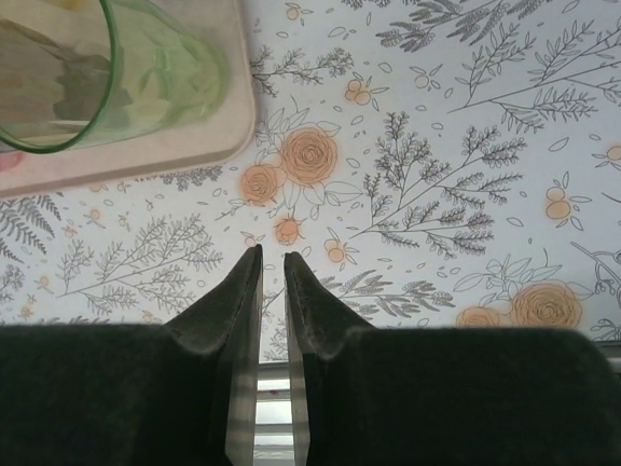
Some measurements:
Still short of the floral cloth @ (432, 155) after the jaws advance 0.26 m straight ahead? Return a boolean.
false
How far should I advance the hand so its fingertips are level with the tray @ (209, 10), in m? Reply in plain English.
Measured along the approach axis, the fingertips are short of the tray @ (209, 10) by 0.205 m.
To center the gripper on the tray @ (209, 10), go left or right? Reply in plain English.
Relative to my fingers, the tray @ (209, 10) is on my left.
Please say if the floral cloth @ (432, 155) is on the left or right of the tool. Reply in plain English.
With the gripper as reference, the floral cloth @ (432, 155) sits to the right.
